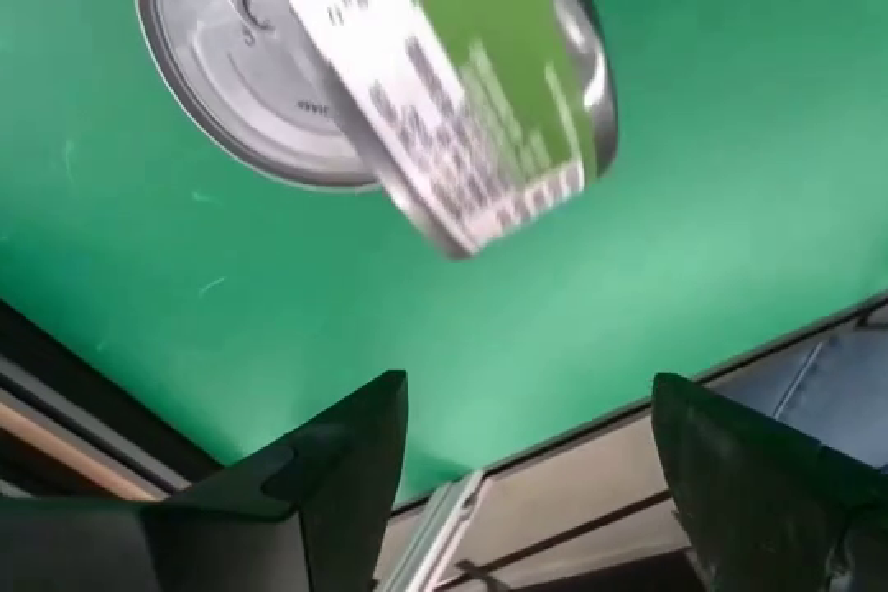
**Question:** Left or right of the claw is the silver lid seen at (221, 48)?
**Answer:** left

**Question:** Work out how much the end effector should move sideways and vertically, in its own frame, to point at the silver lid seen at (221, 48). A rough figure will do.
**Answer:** left by 3 inches; up by 3 inches

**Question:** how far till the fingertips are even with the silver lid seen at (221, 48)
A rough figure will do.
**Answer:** approximately 2 inches

